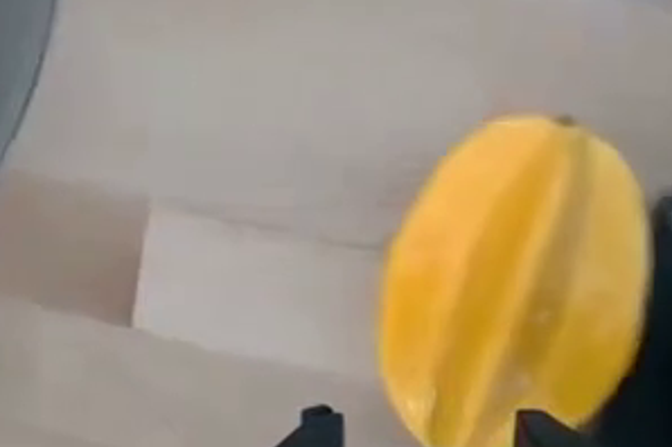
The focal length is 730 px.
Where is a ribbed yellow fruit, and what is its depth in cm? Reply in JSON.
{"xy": [517, 260], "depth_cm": 19.9}
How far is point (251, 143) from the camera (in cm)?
25.3
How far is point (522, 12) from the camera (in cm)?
23.3
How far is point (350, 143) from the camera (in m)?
0.25
